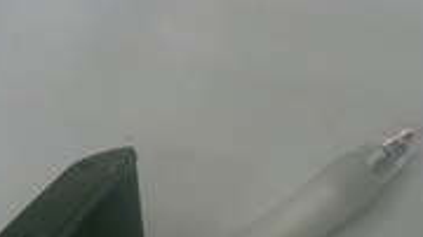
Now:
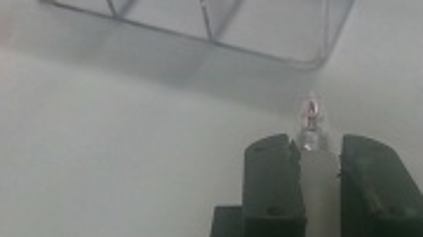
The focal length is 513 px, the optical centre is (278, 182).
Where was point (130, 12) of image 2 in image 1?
out of view
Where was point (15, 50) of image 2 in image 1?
out of view
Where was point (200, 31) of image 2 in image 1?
out of view
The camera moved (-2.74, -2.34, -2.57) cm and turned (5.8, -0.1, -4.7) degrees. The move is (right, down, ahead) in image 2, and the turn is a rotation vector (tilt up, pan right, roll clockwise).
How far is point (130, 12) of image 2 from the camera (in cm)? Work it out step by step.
Same point in image 1: out of view, so can't triangulate
Depth by eye ≈ 19.5 cm
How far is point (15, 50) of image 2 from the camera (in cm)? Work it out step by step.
Same point in image 1: out of view, so can't triangulate
Depth by eye ≈ 19.6 cm
